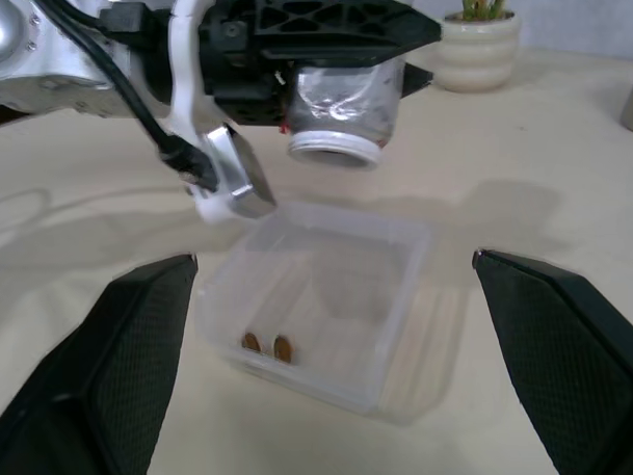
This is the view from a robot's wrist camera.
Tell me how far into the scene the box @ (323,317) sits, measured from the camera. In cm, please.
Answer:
25.3 cm.
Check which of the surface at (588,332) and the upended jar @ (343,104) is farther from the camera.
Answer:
The upended jar @ (343,104).
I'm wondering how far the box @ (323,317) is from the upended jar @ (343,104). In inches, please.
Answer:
5.4 in.
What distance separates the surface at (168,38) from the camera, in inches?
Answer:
6.7 in.
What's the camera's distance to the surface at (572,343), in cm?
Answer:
6.8 cm.
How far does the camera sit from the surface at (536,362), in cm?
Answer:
7.8 cm.
